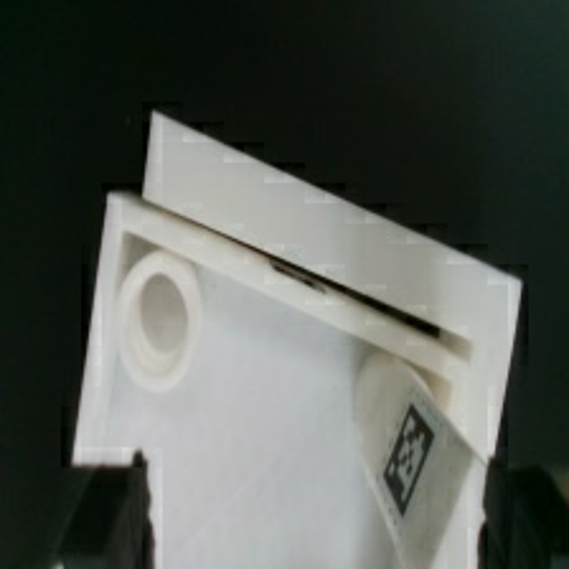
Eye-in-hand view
Compared with the tabletop at x=285, y=80, is the standing leg at x=407, y=458 farther from the camera?

No.

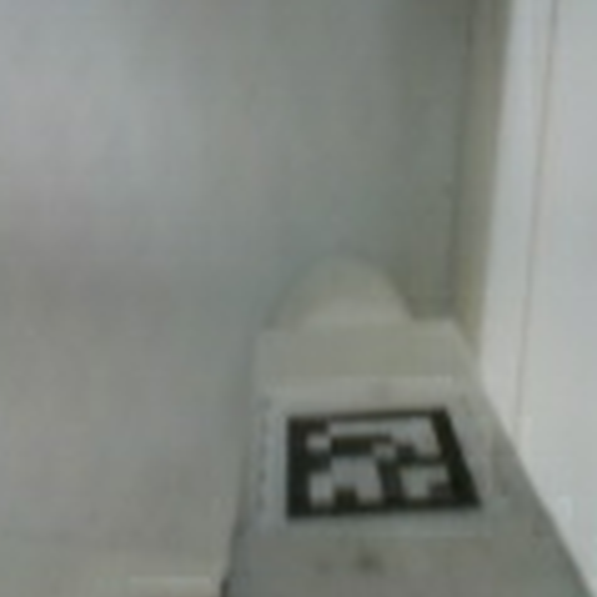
Compared with the point at x=418, y=107, is the point at x=574, y=328 farther from the camera?

No.

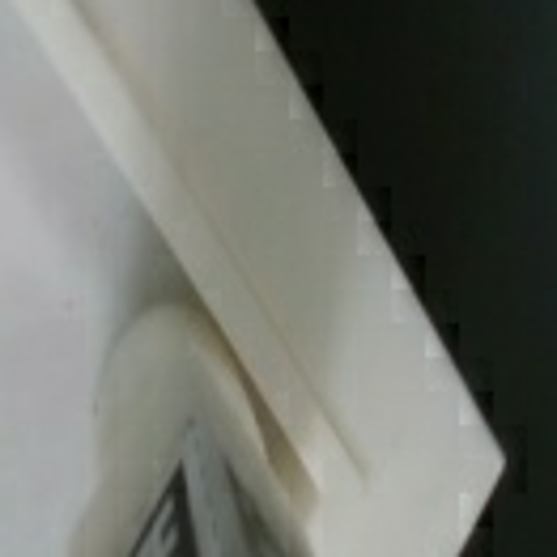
Compared with the point at x=193, y=554, is the point at x=440, y=133 farther from the camera?

Yes.

